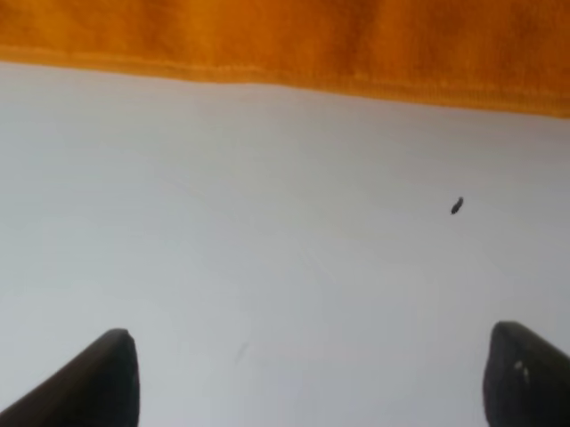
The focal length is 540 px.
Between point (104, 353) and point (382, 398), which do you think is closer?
point (104, 353)

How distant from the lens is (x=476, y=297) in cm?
21.1

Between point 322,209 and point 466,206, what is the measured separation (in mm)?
54

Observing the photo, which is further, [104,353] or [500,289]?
[500,289]

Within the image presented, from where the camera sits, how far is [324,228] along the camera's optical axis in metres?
0.211

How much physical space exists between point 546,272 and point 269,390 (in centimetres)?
12.0

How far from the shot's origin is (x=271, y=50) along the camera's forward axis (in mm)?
187

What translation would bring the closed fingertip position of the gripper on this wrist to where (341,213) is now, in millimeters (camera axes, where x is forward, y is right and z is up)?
(86, 17, 32)

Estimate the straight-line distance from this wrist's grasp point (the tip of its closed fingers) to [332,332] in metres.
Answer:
0.099

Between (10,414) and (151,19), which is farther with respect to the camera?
(151,19)

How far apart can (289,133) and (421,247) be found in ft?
0.220

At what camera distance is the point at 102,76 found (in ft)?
0.689

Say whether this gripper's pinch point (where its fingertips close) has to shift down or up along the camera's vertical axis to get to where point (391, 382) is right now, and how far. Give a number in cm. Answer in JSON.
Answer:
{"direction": "down", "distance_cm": 3.8}

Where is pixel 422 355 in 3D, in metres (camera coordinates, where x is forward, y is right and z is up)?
(0.218, 0.053, -0.056)

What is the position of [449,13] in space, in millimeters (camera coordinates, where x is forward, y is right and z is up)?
(181, 53, 67)

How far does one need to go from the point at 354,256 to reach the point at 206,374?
0.082 metres

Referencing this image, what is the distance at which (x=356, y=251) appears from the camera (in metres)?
0.212

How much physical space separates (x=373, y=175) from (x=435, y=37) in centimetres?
5.3

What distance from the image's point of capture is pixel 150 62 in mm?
199

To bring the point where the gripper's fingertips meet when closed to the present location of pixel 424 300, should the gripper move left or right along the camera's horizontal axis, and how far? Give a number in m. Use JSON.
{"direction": "right", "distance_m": 0.049}

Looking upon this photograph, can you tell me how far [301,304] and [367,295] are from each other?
2.7 centimetres

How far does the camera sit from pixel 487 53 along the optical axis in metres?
0.180

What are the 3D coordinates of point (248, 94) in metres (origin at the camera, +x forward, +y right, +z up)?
(0.204, -0.016, 0.046)

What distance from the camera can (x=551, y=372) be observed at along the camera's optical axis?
0.096m

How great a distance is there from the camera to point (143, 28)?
19.4 cm
